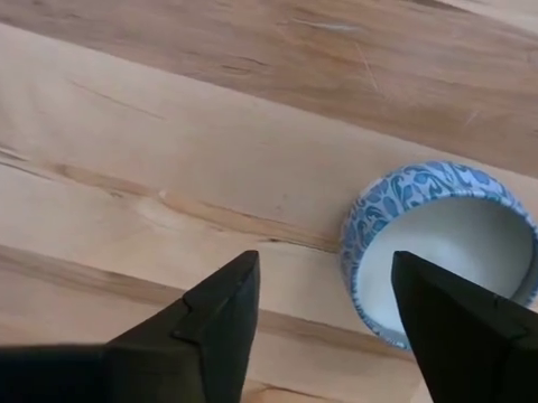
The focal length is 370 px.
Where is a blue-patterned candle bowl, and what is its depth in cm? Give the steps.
Pixel: (437, 212)
Endpoints: (344, 280), (527, 212)
Apparent size = √((527 - 344)² + (280 - 212)²) = 195 px
Physical size ≈ 5.6 cm
Depth = focal length × physical size / apparent size = 370 × 5.6 / 195 = 10.6 cm
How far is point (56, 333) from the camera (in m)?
0.17
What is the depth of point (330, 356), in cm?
17.1
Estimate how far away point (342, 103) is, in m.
0.12
